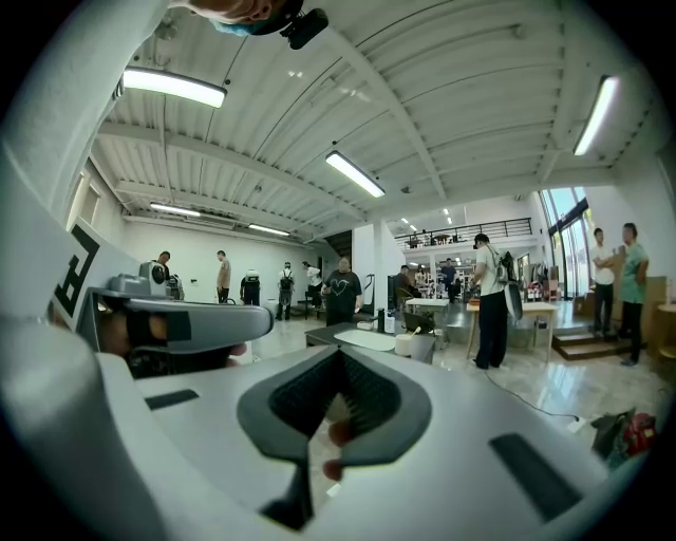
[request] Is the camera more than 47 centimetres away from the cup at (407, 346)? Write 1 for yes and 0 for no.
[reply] 1
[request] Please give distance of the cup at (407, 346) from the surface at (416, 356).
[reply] 8.7 centimetres
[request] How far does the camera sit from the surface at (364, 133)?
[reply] 140.2 centimetres
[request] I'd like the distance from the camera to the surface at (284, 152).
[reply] 170.2 centimetres
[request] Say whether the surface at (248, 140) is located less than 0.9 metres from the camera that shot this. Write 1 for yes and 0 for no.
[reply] 0
